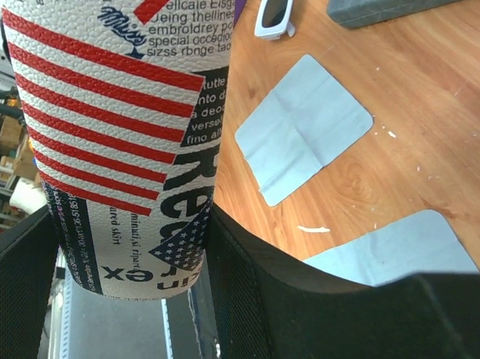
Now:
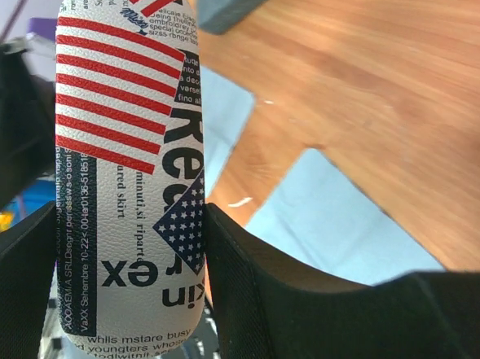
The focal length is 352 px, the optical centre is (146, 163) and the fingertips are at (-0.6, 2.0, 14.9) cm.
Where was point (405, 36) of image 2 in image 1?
out of view
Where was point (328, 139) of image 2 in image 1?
[461, 209]
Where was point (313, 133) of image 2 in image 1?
[443, 195]
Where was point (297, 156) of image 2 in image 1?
[410, 212]
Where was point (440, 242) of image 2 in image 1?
out of view
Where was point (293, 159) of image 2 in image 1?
[402, 213]
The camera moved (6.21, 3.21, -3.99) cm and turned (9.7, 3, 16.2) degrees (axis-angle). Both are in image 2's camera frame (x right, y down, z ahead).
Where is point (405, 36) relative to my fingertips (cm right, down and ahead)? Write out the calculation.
Match in image 1: out of view, so can't triangulate
Estimated depth ≈ 24.4 cm
Right of the camera ≈ 18.2 cm
Down from the camera ≈ -8.9 cm
Offset = (right, down, depth) − fingertips = (18.2, -8.9, 24.4) − (-0.6, 2.0, 14.9) = (18.8, -10.9, 9.5) cm
Between the fingers? no
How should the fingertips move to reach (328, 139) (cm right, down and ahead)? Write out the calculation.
Match in image 1: (461, 209)
Lens distortion: small
Without the rotation = (461, 209) rotated by (-9.7, -3, -16.2) degrees = (442, 181)
Shift in x = 442 − 328 = 114 px
Pixels from centre = 442 − 146 = 296 px
Depth = (focal length × move right − pixels from centre × move ahead) ÷ shift = (352 × 6.21 − 296 × (-3.99)) ÷ 114 = (2185.92 − (-1181.04)) ÷ 114 = 3366.96 ÷ 114 = 29.5 cm
Right of the camera = (x − centre x) × depth ÷ focal length = (328 − 146) × 29.5 ÷ 352 = 15.3 cm
Down from the camera = (y − centre y) × depth ÷ focal length = (139 − 163) × 29.5 ÷ 352 = -2.0 cm
Offset = (right, down, depth) − fingertips = (15.3, -2.0, 29.5) − (-0.6, 2.0, 14.9) = (15.9, -4.0, 14.6) cm
Between the fingers? no
